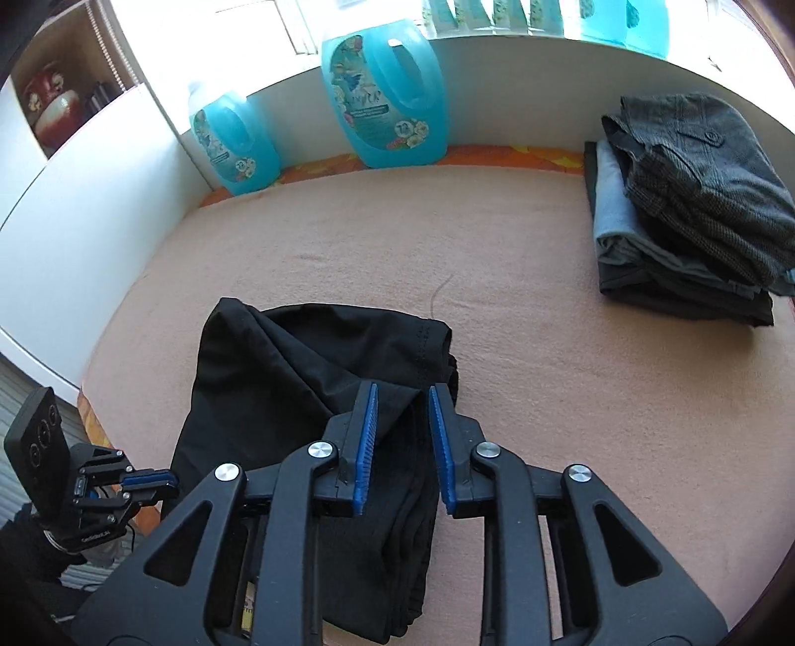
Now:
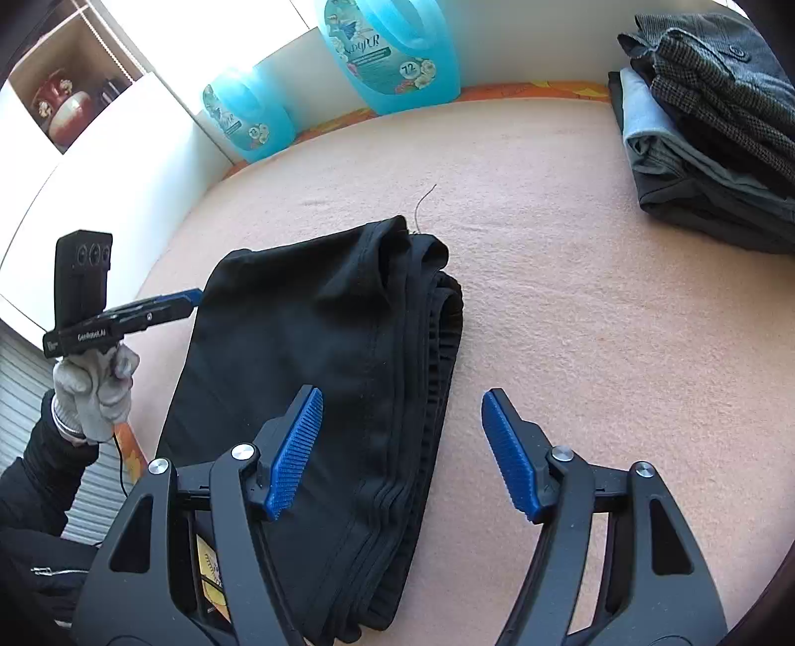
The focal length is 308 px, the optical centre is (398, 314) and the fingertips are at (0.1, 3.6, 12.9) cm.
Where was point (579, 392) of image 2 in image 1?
[544, 440]
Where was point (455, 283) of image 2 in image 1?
[454, 360]
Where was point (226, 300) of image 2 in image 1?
[229, 352]
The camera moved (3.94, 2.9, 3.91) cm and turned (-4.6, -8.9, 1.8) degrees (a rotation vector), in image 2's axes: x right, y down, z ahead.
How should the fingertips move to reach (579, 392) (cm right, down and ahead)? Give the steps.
In image 1: (544, 440)
Lens distortion: too large to triangulate
Depth by eye ~ 12.6 cm
Right of the camera ~ 8.7 cm
Down from the camera ~ 3.8 cm
Offset = (right, down, depth) - fingertips = (8.7, 3.8, 12.6) - (0.1, 3.6, 12.9) = (8.6, 0.2, -0.3) cm
Between the fingers? no
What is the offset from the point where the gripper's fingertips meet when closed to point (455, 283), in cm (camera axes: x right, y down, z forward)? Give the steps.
In image 1: (454, 360)
Lens distortion: small
Corrected for the turn = (454, 360) rotated by (4.6, 8.9, -1.8) degrees = (506, 334)
Disparity in x = 506 - 455 = 51 px
Pixels from centre = 506 - 398 = 108 px
Depth = (focal length * move right - pixels from centre * move ahead) / disparity = (308 * 3.94 - 108 * 3.91) / 51 = (1213.52 - 422.28) / 51 = 791.24 / 51 = 15.5 cm
Right of the camera = (x - centre x) * depth / focal length = (455 - 398) * 15.5 / 308 = 2.9 cm
Down from the camera = (y - centre y) * depth / focal length = (283 - 314) * 15.5 / 308 = -1.6 cm
Offset = (right, down, depth) - fingertips = (2.9, -1.6, 15.5) - (0.1, 3.6, 12.9) = (2.8, -5.2, 2.6) cm
Between the fingers? no
